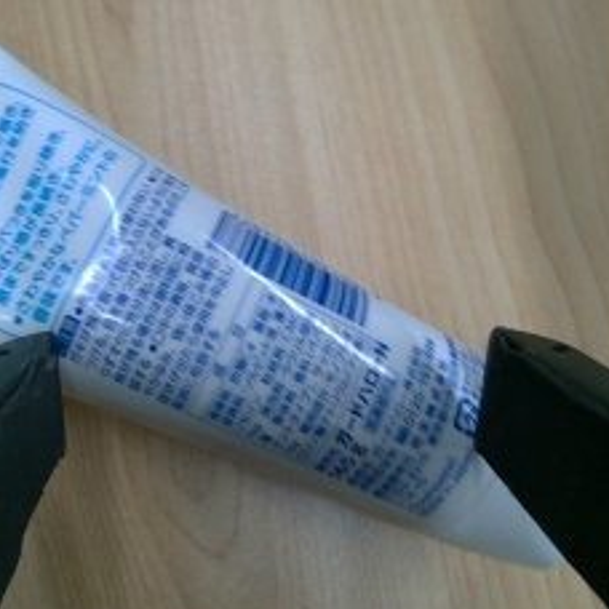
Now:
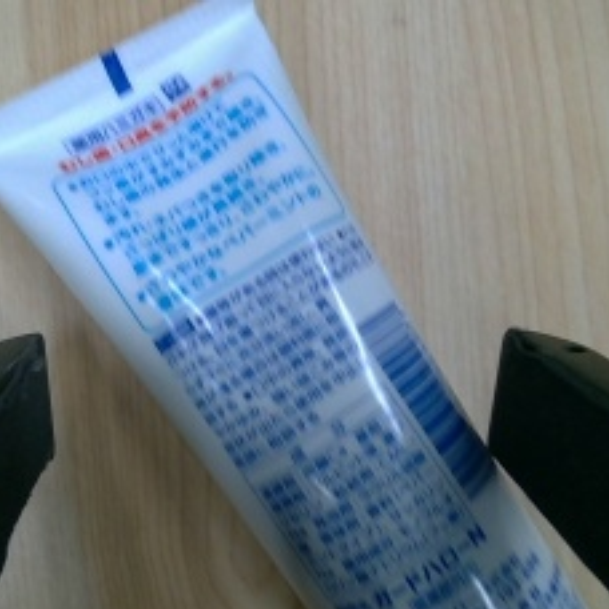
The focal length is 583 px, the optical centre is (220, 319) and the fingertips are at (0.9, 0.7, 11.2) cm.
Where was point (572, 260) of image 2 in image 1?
[431, 189]
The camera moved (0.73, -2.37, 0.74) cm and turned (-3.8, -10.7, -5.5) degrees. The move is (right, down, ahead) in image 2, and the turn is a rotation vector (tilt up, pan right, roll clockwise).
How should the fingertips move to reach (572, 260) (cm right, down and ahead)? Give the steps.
In image 1: (431, 189)
Lens distortion: small
With the camera's turn undone = (431, 189) rotated by (3.8, 10.7, 5.5) degrees = (585, 162)
Disparity in y = 162 - 260 = -98 px
Pixels from centre = 162 - 319 = -157 px
Depth = (focal length * move down - pixels from centre * move ahead) / disparity = (583 * (-2.37) - (-157) * 0.74) / (-98) = (-1381.71 - (-116.18)) / (-98) = -1265.53 / (-98) = 12.9 cm
Right of the camera = (x - centre x) * depth / focal length = (572 - 220) * 12.9 / 583 = 7.8 cm
Down from the camera = (y - centre y) * depth / focal length = (260 - 319) * 12.9 / 583 = -1.3 cm
Offset = (right, down, depth) - fingertips = (7.8, -1.3, 12.9) - (0.9, 0.7, 11.2) = (6.9, -2.0, 1.7) cm
Would closing now pinch that exact spot? no
